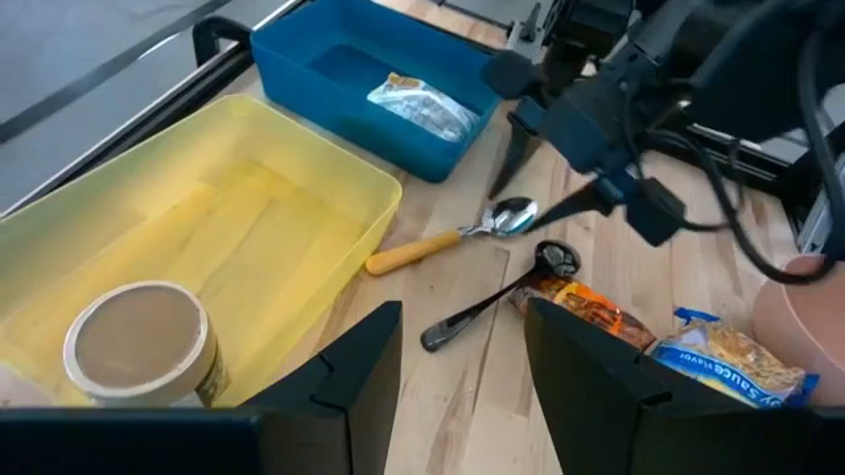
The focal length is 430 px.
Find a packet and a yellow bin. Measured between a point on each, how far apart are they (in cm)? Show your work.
Packet: at (552, 288), depth ≈ 40.6 cm
Yellow bin: at (235, 210), depth ≈ 38.8 cm
Difference across the image ≈ 30.2 cm
Depth difference = 40.6 - 38.8 = 1.8 cm
Distance = √(difference across the image² + depth difference²) = √(30.2² + 1.8²) = 30.3 cm
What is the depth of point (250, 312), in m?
0.34
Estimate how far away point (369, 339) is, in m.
0.08
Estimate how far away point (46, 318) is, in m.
0.30
